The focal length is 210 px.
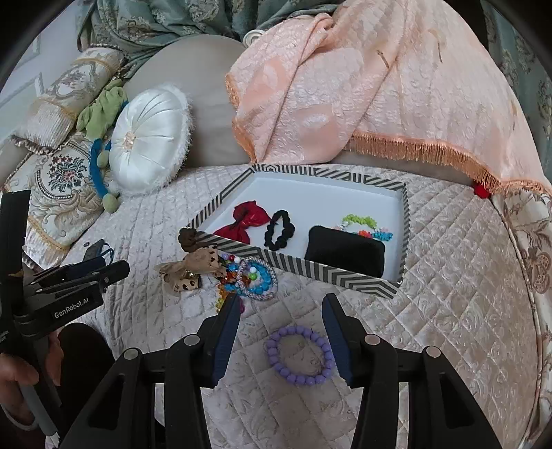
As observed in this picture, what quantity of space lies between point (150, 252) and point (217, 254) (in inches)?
7.88

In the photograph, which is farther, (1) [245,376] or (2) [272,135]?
(2) [272,135]

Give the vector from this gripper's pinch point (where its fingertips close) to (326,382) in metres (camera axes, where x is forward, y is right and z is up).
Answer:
(0.044, 0.046, -0.097)

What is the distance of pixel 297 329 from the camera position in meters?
0.215

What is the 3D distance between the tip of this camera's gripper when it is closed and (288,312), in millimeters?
120

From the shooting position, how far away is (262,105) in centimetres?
43.8

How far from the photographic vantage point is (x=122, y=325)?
25.2 centimetres

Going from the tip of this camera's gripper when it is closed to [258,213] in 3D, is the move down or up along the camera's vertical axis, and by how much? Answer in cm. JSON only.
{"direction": "up", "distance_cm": 9.0}

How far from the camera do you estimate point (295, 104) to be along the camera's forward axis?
0.431m

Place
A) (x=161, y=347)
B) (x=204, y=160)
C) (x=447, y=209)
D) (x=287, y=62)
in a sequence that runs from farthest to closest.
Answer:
(x=204, y=160), (x=287, y=62), (x=447, y=209), (x=161, y=347)

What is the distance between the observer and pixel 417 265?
0.827 feet

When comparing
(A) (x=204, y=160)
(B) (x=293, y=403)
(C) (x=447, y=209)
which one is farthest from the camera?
(A) (x=204, y=160)

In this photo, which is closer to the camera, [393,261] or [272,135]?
[393,261]

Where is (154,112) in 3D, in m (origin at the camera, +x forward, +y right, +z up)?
(0.459, -0.366, 0.390)

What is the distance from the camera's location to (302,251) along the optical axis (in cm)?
30.1

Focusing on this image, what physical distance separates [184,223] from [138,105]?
469 mm

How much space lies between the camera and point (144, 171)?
0.515 meters

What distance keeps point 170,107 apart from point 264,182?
38.7 centimetres

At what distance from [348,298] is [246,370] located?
0.142 m

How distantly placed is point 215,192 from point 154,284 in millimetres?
262

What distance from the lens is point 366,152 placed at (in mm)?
433

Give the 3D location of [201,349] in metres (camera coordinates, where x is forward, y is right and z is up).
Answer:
(0.071, -0.029, -0.040)

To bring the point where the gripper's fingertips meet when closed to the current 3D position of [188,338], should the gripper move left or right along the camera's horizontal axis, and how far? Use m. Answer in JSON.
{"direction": "left", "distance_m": 0.037}

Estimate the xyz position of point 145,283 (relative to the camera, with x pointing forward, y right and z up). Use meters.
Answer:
(0.304, -0.222, -0.064)

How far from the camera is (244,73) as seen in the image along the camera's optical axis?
43.8 centimetres

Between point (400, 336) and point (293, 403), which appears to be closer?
point (293, 403)

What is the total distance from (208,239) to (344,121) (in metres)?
0.370
